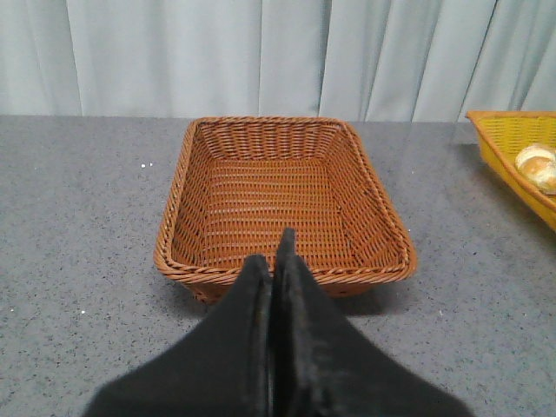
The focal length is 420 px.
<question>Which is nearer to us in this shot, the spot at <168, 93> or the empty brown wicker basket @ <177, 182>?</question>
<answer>The empty brown wicker basket @ <177, 182>.</answer>
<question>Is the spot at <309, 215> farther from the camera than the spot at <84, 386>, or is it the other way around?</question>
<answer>The spot at <309, 215>.</answer>
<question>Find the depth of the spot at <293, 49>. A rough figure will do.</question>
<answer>About 74 cm.</answer>
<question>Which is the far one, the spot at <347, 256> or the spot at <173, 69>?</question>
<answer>The spot at <173, 69>.</answer>
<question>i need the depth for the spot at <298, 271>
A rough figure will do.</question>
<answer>About 10 cm.</answer>
